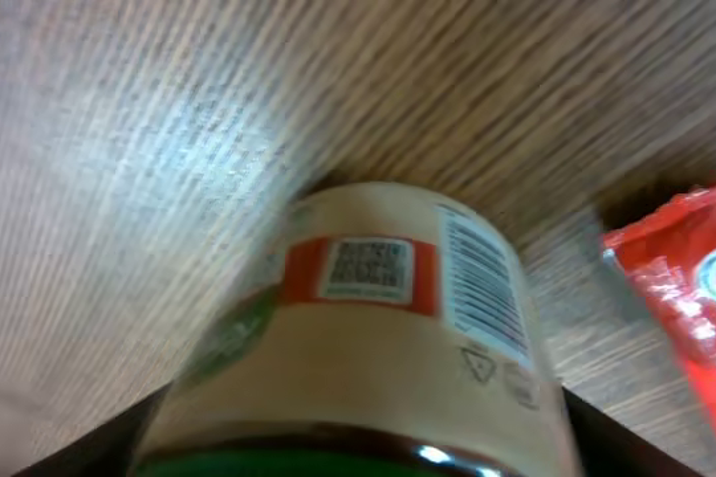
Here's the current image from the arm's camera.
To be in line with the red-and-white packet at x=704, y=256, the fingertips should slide 6.6 cm right.
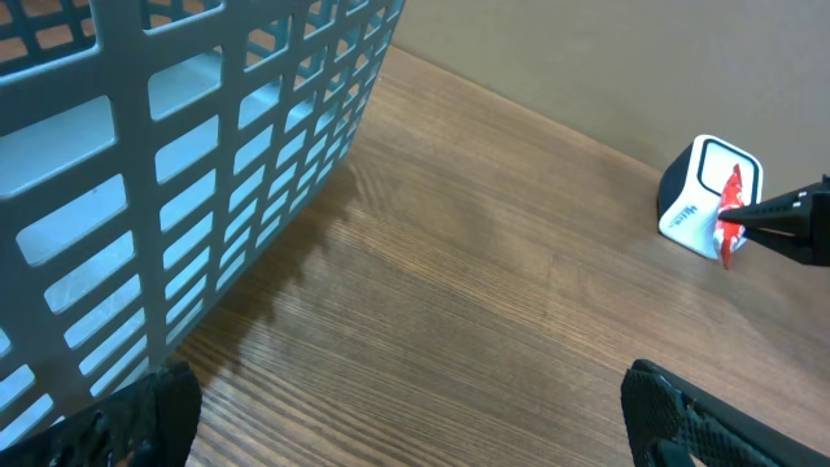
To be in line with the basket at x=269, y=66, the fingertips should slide 5.0 cm left.
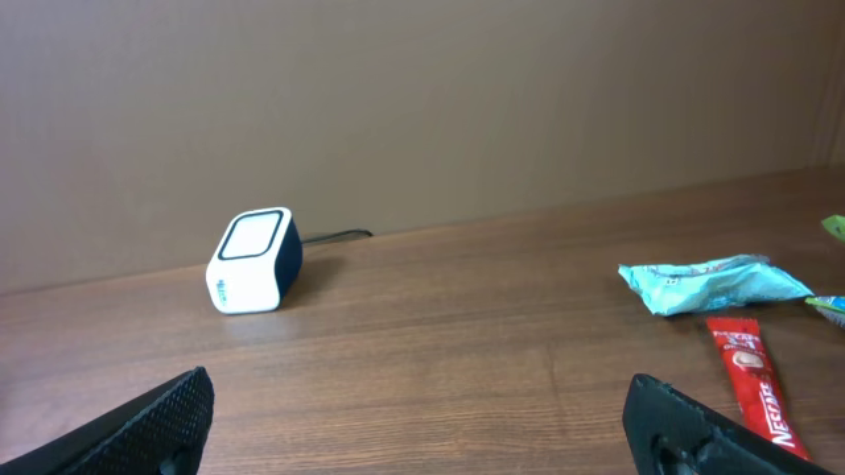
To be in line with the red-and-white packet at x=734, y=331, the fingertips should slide 24.4 cm right.
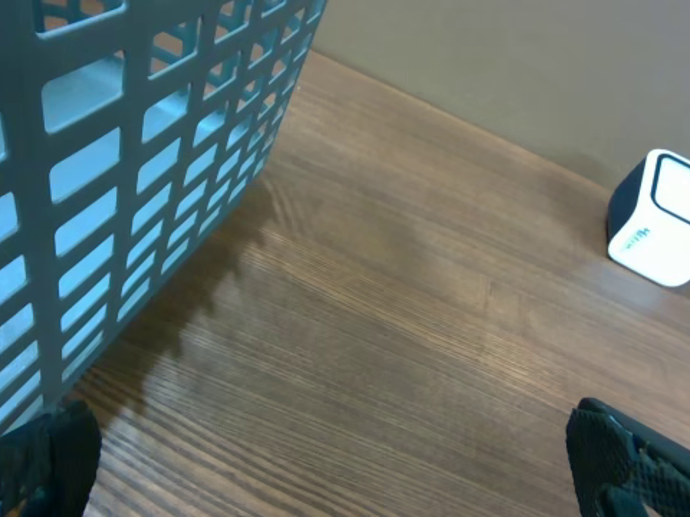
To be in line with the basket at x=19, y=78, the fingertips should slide 6.0 cm left.
